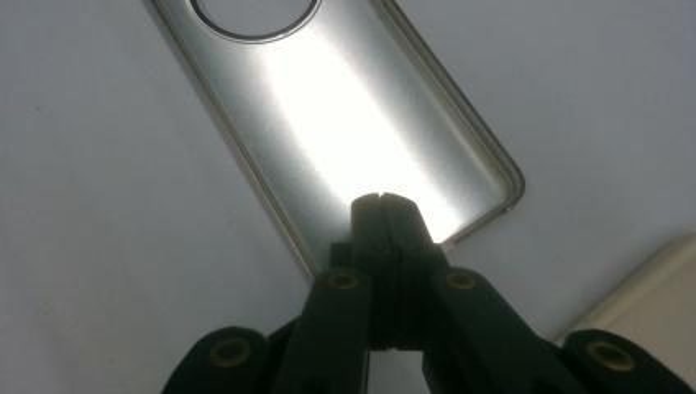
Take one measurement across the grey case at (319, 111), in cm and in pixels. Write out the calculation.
Physical span: about 8.5 cm
Opposite edges: (240, 158), (428, 48)
Span in the image = sqrt((428 - 240)^2 + (158 - 48)^2) = 218 px
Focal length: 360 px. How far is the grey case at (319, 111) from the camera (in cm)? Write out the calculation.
Distance = focal length * physical span / span in the image = 360 * 8.5 / 218 = 14.0 cm
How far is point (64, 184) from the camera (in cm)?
12.8
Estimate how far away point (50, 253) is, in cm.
12.3
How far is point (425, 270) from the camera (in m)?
0.08
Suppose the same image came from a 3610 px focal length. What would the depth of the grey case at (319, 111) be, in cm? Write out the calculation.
Distance = focal length * physical span / span in the image = 3610 * 8.5 / 218 = 140.8 cm
